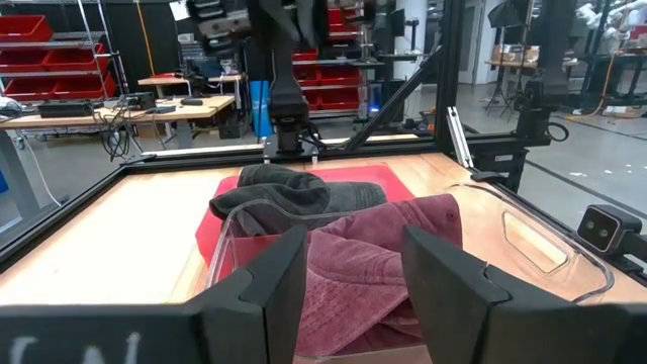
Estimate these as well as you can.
the spot at [17, 56] distance to camera:
3.62 metres
distance from camera to the spot at [481, 49]:
4.21 metres
the spot at [105, 62]/the spot at [293, 242] farther from lens:
The spot at [105, 62]
the spot at [341, 151] depth estimate:
0.78 metres
the spot at [337, 74] to the spot at [272, 69] straight line:
3.53 metres
the spot at [272, 69] camera range:
0.68 metres
